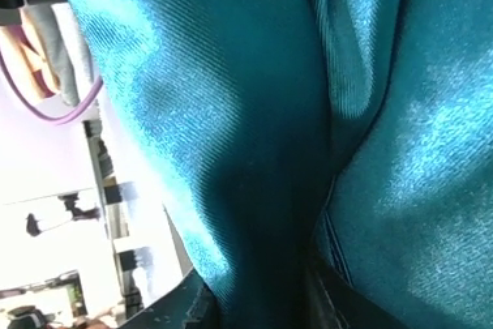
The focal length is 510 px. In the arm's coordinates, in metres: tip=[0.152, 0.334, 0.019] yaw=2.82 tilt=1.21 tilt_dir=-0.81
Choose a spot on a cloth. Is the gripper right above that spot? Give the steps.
Cloth: at (415, 71)
Where the gripper would land: (295, 246)
Error right in the picture ≈ 0.046 m
Error up in the picture ≈ 0.059 m
Picture right, in the arm's axes = (cos(yaw), sin(yaw)) = (cos(2.82), sin(2.82)) = (-0.949, 0.316)
Picture up, in the arm's axes = (-sin(yaw), cos(yaw)) = (-0.316, -0.949)
Move = error right * picture right + error up * picture up = 0.046 * (-0.949, 0.316) + 0.059 * (-0.316, -0.949) = (-0.062, -0.041) m
Target = tip + move = (0.152, 0.334) + (-0.062, -0.041) = (0.090, 0.293) m
Distance to move = sqrt((-0.062)^2 + (-0.041)^2) = 0.074 m
Lined up (within 0.02 m)? 0.074 >= 0.02, so no
